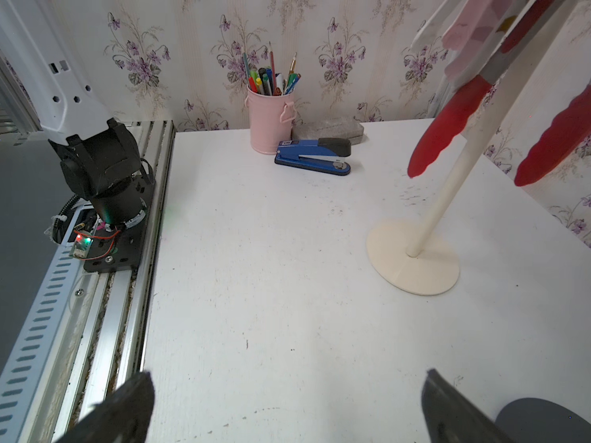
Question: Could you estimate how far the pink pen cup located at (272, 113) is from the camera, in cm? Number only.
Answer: 51.6

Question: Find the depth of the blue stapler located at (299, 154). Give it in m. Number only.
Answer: 0.540

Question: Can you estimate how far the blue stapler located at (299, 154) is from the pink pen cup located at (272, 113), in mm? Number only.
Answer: 89

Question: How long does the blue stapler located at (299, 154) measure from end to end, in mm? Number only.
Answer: 139

